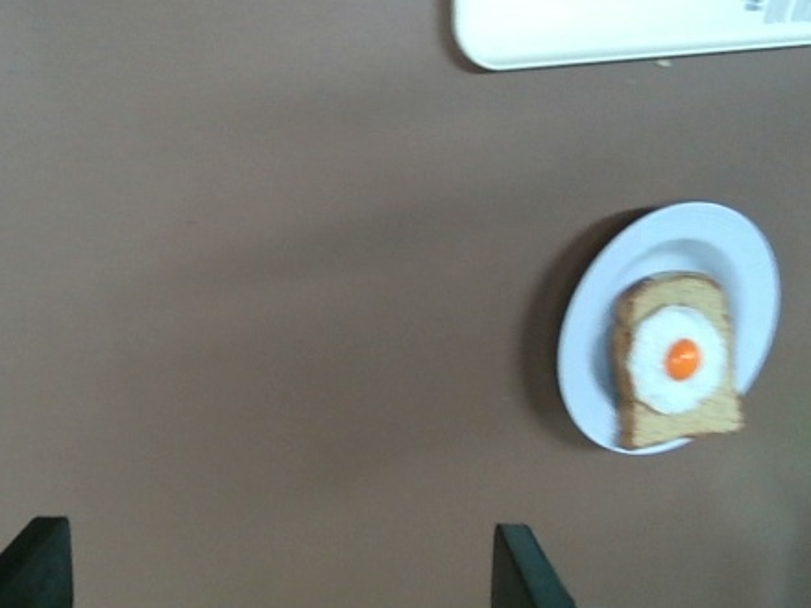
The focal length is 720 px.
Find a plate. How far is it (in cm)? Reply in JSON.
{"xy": [695, 237], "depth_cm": 57.5}
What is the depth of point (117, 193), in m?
0.457
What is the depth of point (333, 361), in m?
0.538
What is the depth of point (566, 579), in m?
0.679
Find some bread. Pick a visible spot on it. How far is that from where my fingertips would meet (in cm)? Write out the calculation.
Where the fingertips would meet: pixel (284, 563), depth ~ 16.4 cm
Bread: pixel (686, 294), depth ~ 59.2 cm
Forward = object depth - fingertip depth = 59.2 - 16.4 = 42.8 cm
Right of the fingertips ~ 30.7 cm
Down from the fingertips ~ -6.0 cm
Total distance = sqrt(forward**2 + right**2 + down**2) = sqrt(42.8**2 + 30.7**2 + (-6.0)**2) = 53.0 cm
